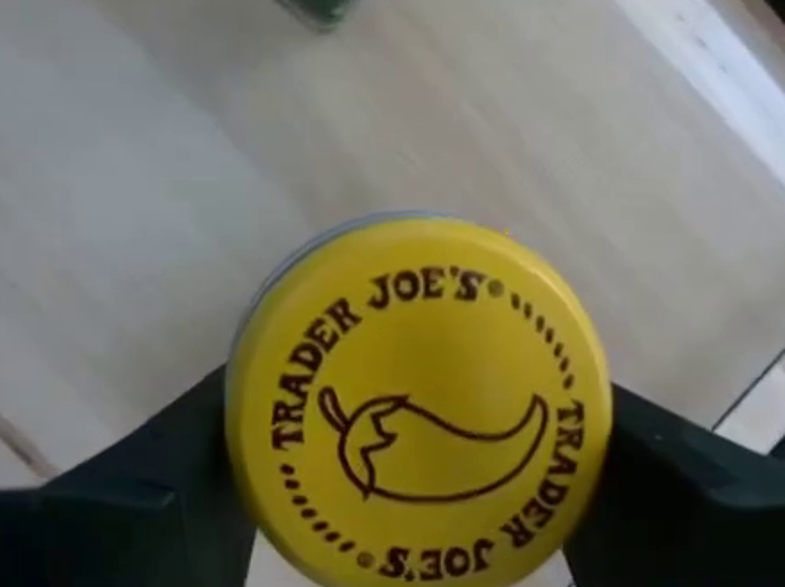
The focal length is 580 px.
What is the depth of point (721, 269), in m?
0.191
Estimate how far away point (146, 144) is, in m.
0.173
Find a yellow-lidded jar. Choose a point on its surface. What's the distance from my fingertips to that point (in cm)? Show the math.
Where the fingertips would meet: at (401, 372), depth ≈ 10.9 cm
Yellow-lidded jar: at (418, 396), depth ≈ 7.0 cm
Forward = object depth − fingertip depth = 7.0 − 10.9 = -3.9 cm
Right of the fingertips ≈ -0.2 cm
Down from the fingertips ≈ -0.4 cm
Straight-line distance = √(forward² + right² + down²) = √((-3.9)² + (-0.2)² + (-0.4)²) = 3.9 cm
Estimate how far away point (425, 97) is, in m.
0.181
